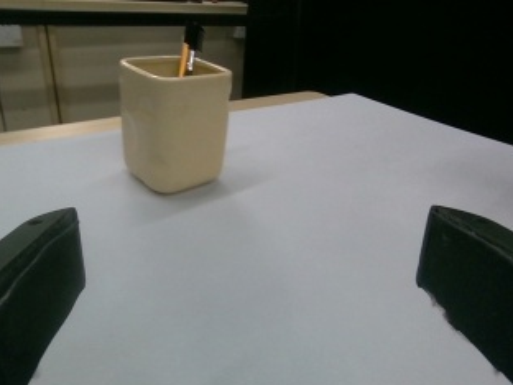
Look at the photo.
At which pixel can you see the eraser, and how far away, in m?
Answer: Eraser not found
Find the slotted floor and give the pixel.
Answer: No slotted floor visible
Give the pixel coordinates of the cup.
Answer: x=173, y=122
